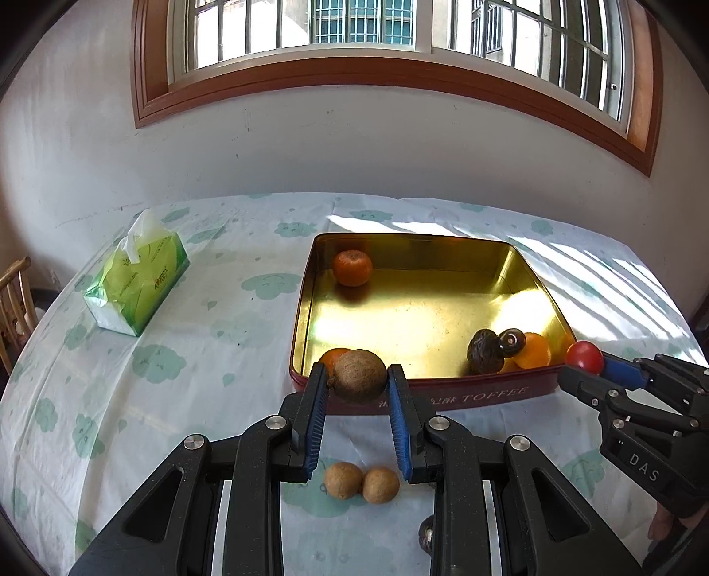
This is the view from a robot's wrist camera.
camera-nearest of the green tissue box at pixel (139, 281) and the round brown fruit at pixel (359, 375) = round brown fruit
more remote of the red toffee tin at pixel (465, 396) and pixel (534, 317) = pixel (534, 317)
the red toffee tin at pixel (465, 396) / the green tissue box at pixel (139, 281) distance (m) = 0.34
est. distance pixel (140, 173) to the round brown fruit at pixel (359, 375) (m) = 0.90
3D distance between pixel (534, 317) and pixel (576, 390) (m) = 0.14
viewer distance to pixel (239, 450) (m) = 0.06
